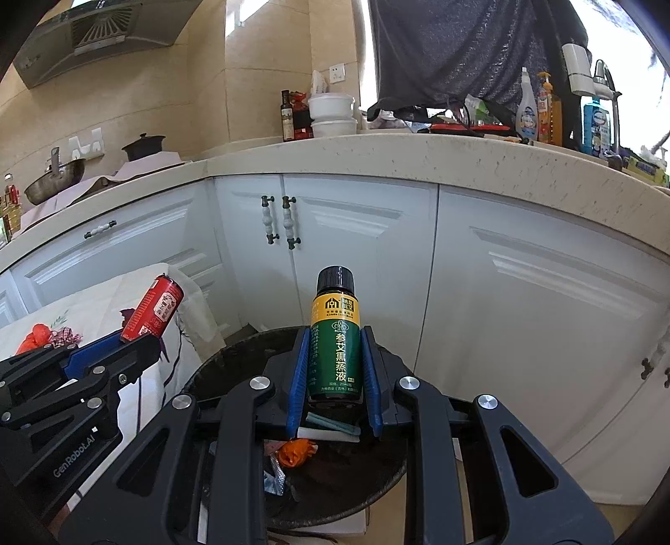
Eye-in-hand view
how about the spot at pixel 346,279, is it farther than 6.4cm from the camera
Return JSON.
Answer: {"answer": true}
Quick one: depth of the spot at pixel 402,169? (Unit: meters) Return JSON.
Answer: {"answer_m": 0.31}
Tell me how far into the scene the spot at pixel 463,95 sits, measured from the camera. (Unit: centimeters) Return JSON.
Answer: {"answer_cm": 65}
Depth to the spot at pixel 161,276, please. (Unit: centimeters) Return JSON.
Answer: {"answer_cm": 14}
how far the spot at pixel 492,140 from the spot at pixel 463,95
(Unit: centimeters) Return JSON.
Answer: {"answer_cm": 68}
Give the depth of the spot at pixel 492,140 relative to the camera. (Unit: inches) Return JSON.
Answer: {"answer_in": 8}
